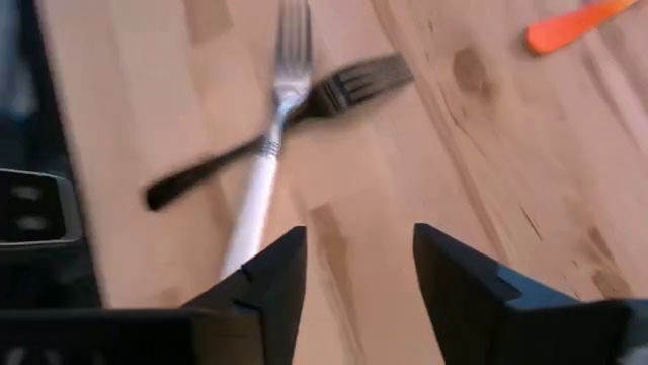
Q: Quick sanity check: the spot at pixel [258, 174] more than 40 cm out from the camera?
A: no
Q: The spot at pixel [464, 82] vs the spot at pixel [485, 322]: is the first one nearer the camera?
A: no
Q: Checking: how far is the spot at pixel [229, 208] from my camera right now?
A: 19.6 cm
Q: Distance of the spot at pixel [485, 322] relative to the spot at pixel [593, 263]?
A: 13.5 cm
